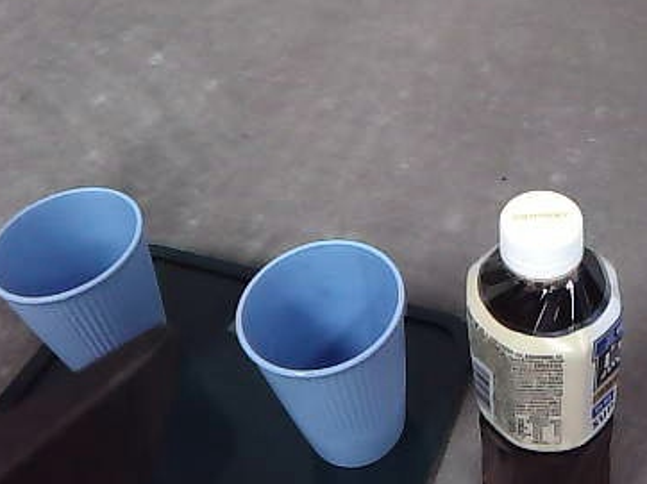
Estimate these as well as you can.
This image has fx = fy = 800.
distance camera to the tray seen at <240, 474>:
17.5 inches
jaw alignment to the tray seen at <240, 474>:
left 4.0 inches, then down 9.9 inches
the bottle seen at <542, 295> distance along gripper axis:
6.1 inches
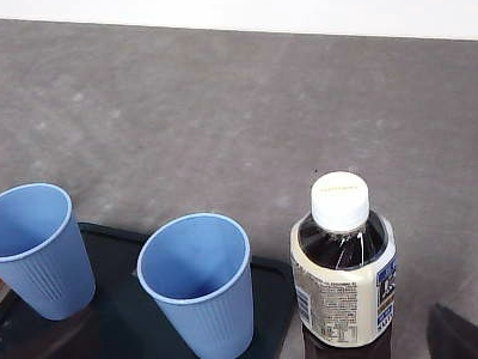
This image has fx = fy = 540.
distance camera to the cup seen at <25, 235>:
18.9 inches
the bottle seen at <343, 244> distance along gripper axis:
6.2 inches
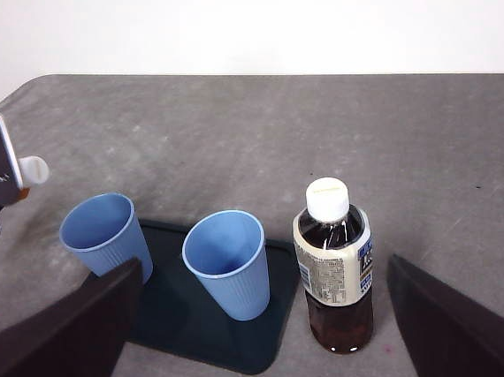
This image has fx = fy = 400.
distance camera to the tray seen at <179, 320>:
18.0 inches
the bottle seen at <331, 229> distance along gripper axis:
6.1 inches
